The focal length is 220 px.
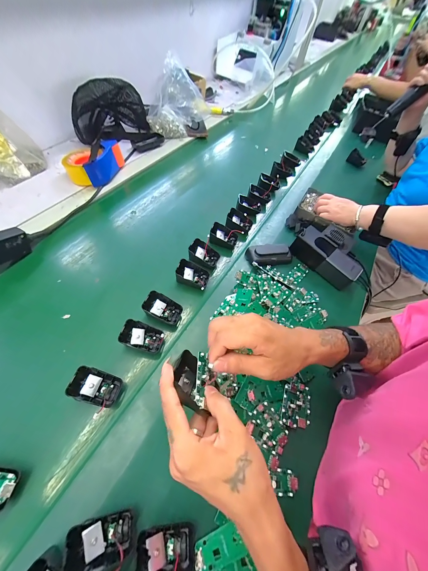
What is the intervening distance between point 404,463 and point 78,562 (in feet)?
1.122

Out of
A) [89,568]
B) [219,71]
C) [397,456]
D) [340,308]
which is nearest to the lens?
[397,456]

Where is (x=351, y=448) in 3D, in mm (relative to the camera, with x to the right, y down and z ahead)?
(172, 204, 281)

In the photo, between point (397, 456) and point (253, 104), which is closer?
point (397, 456)

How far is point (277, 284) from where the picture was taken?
469 mm

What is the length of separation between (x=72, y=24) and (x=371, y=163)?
156.6 cm

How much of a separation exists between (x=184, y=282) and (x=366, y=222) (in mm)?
463

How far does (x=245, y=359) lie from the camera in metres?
0.250

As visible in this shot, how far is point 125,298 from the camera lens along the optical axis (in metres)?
0.561

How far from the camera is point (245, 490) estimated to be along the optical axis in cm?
18.4

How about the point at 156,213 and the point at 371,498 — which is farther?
the point at 156,213

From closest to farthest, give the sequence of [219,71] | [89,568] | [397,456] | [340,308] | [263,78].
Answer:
[397,456]
[89,568]
[340,308]
[263,78]
[219,71]

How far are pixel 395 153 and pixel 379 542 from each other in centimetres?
96.5

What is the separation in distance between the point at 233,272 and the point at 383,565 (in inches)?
16.47

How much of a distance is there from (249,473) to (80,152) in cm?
78.0

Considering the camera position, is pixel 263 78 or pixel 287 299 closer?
pixel 287 299

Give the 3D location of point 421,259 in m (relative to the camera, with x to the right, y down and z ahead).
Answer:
(0.623, -0.077, 0.674)

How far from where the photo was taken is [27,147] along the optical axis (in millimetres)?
592

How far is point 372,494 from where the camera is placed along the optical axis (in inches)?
8.40

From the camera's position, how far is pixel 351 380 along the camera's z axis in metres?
0.285

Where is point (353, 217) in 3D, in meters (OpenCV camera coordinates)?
(0.352, -0.170, 0.566)

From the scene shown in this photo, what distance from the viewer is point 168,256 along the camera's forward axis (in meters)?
0.598

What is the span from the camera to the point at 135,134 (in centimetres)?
77.2
